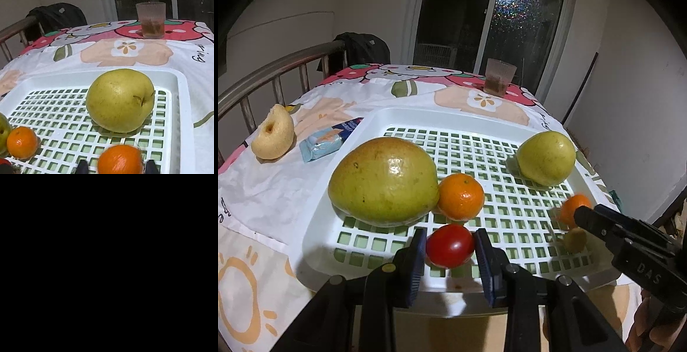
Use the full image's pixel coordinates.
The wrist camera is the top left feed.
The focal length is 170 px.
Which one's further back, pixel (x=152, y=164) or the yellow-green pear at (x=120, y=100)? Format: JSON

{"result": "yellow-green pear at (x=120, y=100)"}

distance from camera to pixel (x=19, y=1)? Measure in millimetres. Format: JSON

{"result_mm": 1739}

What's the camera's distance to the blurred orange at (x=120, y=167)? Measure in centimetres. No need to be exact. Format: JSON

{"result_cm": 11}

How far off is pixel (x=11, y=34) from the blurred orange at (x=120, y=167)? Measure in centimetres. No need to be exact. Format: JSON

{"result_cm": 83}

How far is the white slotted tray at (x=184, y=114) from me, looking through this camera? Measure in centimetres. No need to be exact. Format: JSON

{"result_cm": 16}

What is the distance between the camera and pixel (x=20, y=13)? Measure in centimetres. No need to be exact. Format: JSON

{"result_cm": 179}

